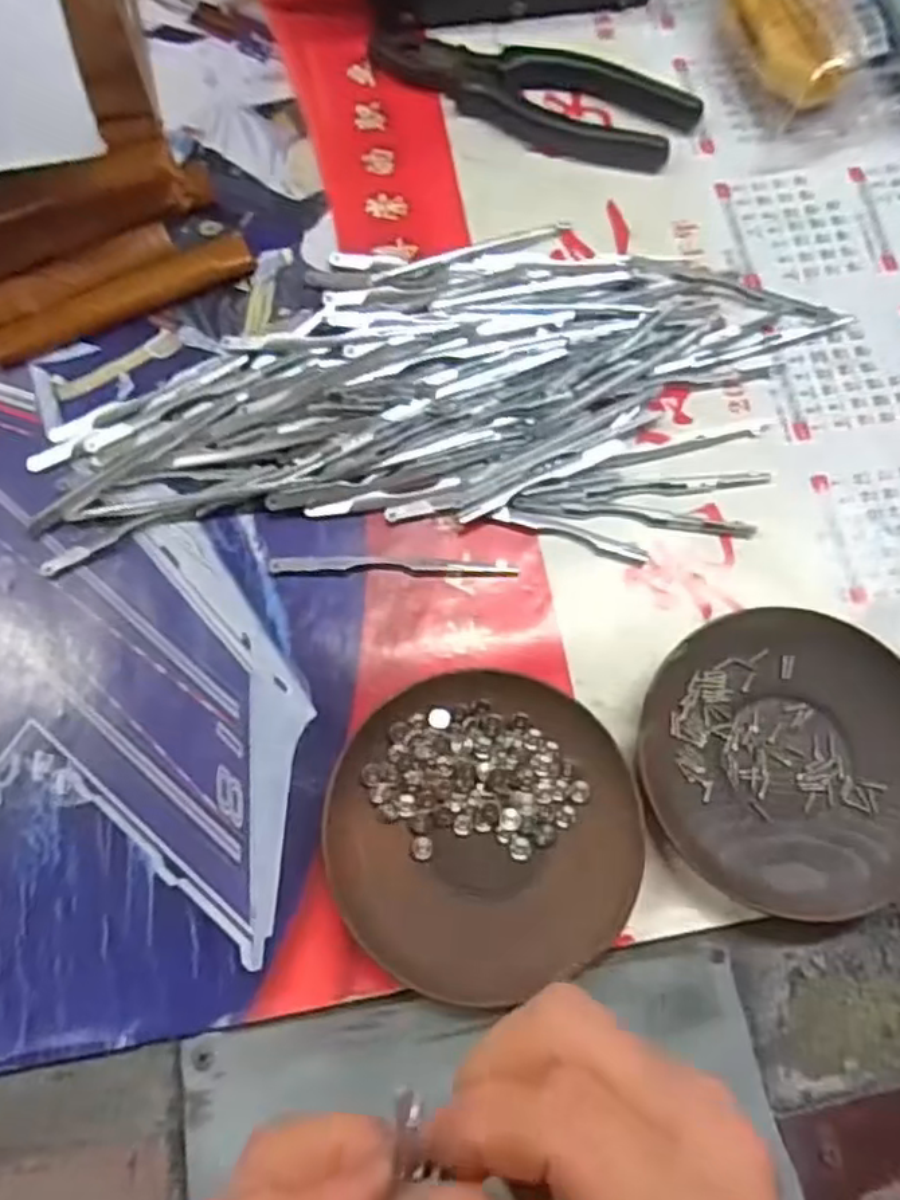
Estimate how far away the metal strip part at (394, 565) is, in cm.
35.1
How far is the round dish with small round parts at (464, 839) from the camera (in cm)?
31.5
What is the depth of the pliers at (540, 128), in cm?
41.8
